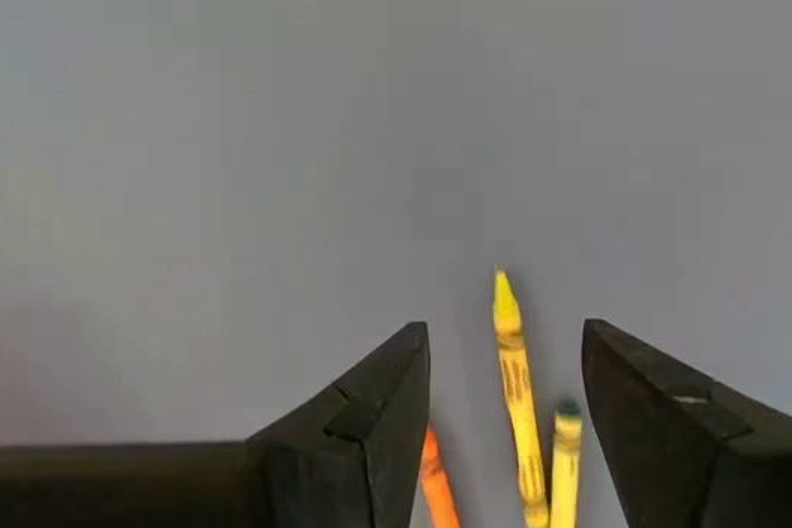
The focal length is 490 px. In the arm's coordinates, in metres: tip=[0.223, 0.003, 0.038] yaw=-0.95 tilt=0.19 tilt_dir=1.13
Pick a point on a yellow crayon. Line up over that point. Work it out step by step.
Yellow crayon: at (509, 381)
Spot straight below the gripper: (505, 306)
Offset right in the image ~ 0.001 m
Offset up in the image ~ -0.024 m
Image right, in the arm's axes = (cos(yaw), sin(yaw)) = (cos(-0.95), sin(-0.95)) = (0.582, -0.813)
Image up, in the arm's axes = (-sin(yaw), cos(yaw)) = (0.813, 0.582)
Move = offset right * image right + offset up * image up = 0.001 * (0.582, -0.813) + (-0.024) * (0.813, 0.582) = (-0.019, -0.015) m
Target = tip + move = (0.223, 0.003) + (-0.019, -0.015) = (0.204, -0.012) m
Length of the move = sqrt((-0.019)**2 + (-0.015)**2) = 0.024 m
Lined up before the move (within 0.02 m)? 0.024 >= 0.02, so no
